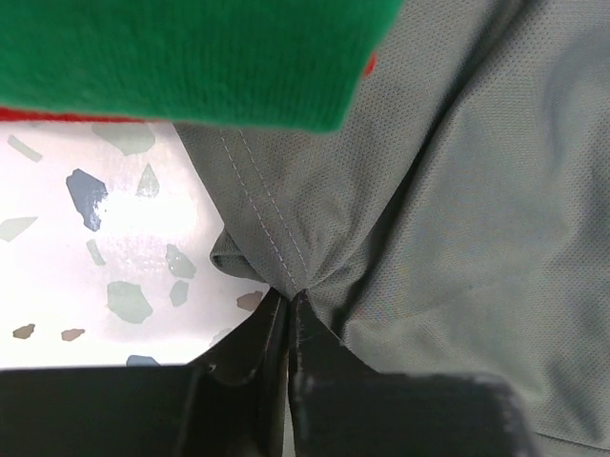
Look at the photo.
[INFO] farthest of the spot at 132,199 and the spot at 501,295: The spot at 501,295.
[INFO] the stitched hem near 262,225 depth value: 140 mm.
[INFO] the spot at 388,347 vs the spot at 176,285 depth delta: 25 mm.
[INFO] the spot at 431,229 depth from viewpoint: 150 mm.
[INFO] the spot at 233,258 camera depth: 144 mm.
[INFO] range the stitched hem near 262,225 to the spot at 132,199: 47 mm.
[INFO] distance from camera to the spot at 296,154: 135 mm.
